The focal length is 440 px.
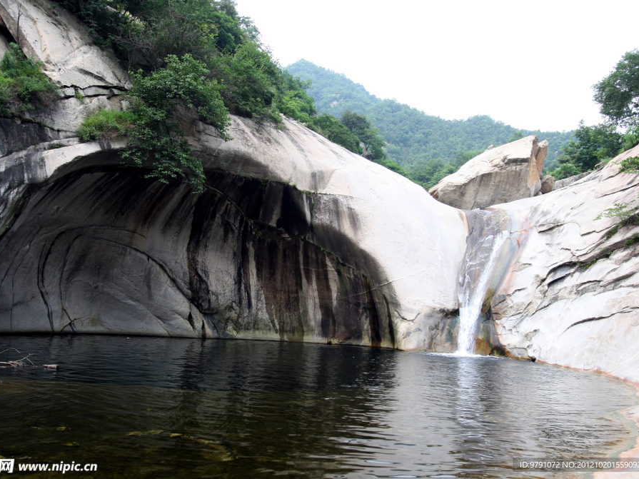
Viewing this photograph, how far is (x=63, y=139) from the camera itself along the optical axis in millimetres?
12995

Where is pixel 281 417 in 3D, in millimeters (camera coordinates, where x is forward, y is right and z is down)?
(6780, -583, 2738)

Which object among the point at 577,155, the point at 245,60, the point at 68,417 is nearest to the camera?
the point at 68,417

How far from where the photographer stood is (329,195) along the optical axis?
19.9 metres

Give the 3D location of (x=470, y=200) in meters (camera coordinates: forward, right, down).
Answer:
(27.93, 9.44, -2.46)

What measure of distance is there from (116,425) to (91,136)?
10283mm

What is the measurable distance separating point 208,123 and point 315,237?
266 inches

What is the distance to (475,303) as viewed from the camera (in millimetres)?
19748

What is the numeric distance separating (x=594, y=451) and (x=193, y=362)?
9164 mm

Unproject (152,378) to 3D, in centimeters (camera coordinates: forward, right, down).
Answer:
(924, -352, 293)

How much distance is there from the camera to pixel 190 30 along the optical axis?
1723cm

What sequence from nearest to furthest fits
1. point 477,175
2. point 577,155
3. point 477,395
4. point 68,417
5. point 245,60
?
point 68,417
point 477,395
point 245,60
point 477,175
point 577,155

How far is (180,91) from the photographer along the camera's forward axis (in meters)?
14.8

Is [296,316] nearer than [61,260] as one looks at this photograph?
No

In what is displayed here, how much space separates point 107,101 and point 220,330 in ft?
35.0

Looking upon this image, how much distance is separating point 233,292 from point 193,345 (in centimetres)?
417

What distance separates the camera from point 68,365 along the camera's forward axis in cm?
1005

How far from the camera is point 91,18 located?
15.8 meters

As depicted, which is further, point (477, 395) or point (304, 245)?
point (304, 245)

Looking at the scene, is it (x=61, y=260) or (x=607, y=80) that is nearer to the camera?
(x=61, y=260)

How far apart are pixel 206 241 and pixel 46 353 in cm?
854

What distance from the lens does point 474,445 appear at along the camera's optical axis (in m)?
5.99

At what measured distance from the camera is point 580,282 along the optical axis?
55.3ft
